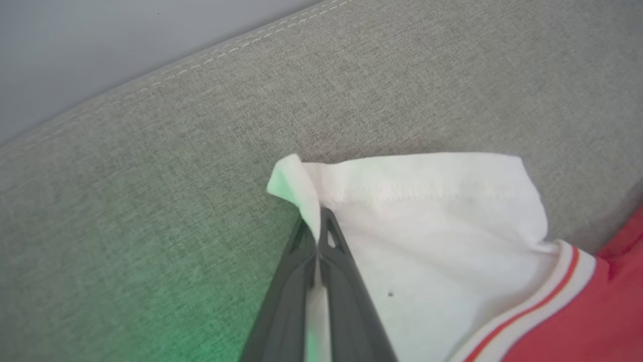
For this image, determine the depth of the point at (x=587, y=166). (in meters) 0.144 m
